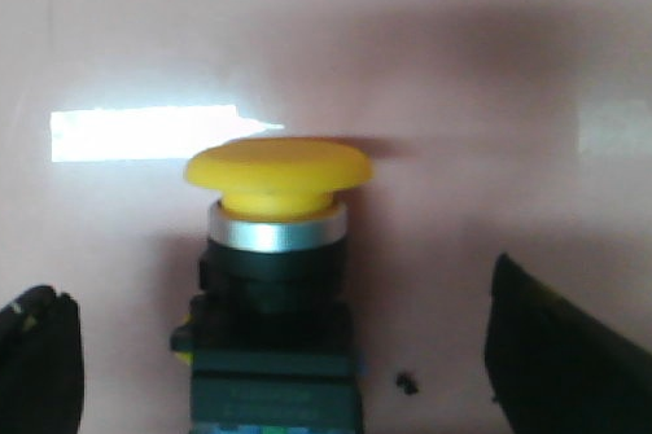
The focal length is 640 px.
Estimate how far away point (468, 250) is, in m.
0.153
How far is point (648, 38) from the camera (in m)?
0.146
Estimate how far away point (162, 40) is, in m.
0.154
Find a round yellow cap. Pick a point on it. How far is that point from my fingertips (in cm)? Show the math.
Where the fingertips would meet: at (283, 328), depth ≈ 11.7 cm
Round yellow cap: at (272, 180), depth ≈ 12.0 cm
Forward = object depth - fingertip depth = 12.0 - 11.7 = 0.3 cm
Right of the fingertips ≈ -0.2 cm
Down from the fingertips ≈ -2.7 cm
Total distance = sqrt(forward^2 + right^2 + down^2) = sqrt(0.3^2 + (-0.2)^2 + (-2.7)^2) = 2.7 cm
